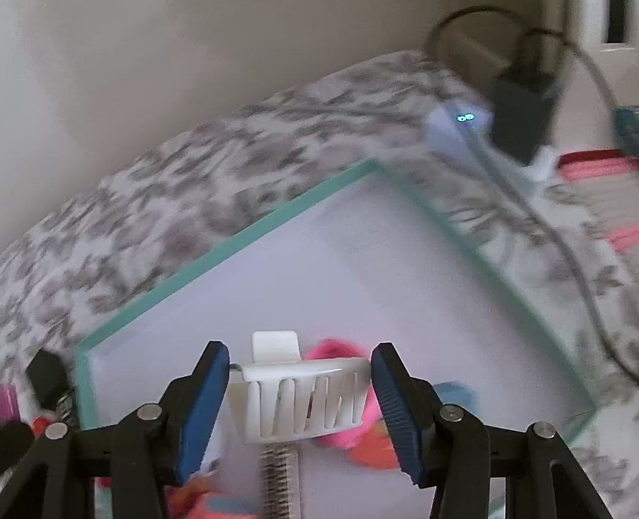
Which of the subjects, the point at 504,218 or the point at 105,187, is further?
the point at 105,187

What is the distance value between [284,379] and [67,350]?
10.97 inches

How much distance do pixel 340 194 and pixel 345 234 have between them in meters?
0.032

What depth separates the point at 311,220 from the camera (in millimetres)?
248

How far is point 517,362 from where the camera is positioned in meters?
0.164

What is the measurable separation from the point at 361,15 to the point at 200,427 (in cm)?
48.8

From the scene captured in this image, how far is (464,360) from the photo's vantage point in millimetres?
174

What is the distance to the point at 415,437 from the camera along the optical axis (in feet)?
0.233

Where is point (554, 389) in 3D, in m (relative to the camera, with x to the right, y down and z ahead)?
(0.139, 0.074, 0.147)

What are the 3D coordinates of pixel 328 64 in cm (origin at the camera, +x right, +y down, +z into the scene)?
(1.7, -27.8, 41.3)

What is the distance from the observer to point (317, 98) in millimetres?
356

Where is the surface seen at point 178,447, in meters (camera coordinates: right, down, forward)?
(-0.032, 0.044, 0.063)

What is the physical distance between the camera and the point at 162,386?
0.687ft

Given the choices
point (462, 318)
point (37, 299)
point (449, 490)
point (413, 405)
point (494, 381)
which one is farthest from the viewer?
point (37, 299)

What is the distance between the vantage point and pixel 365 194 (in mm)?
251

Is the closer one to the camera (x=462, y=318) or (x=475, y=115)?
(x=462, y=318)

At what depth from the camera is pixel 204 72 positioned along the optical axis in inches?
14.85

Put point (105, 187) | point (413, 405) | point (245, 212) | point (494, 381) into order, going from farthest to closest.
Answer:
point (105, 187) → point (245, 212) → point (494, 381) → point (413, 405)

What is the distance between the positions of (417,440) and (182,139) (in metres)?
0.427

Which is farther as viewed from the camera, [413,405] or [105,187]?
[105,187]

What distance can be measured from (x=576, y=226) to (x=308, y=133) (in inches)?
10.38

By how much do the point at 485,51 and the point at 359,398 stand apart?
17.75 inches

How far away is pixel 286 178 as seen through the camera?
11.09 inches
